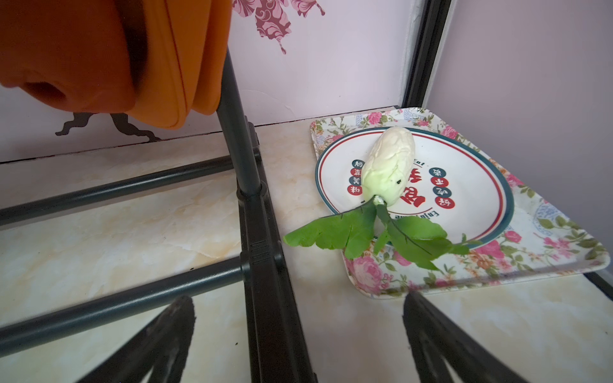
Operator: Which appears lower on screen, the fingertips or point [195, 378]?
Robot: Point [195, 378].
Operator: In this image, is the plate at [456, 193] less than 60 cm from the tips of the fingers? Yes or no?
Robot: Yes.
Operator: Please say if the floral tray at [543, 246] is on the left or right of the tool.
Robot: right
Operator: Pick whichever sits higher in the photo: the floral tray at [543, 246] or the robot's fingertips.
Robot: The floral tray at [543, 246].
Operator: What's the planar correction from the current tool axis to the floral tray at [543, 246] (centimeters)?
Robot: right by 23.0, down by 5.1
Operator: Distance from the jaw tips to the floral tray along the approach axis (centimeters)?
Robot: 9.5
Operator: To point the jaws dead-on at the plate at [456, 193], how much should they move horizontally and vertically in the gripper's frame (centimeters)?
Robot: right by 18.3, down by 3.3
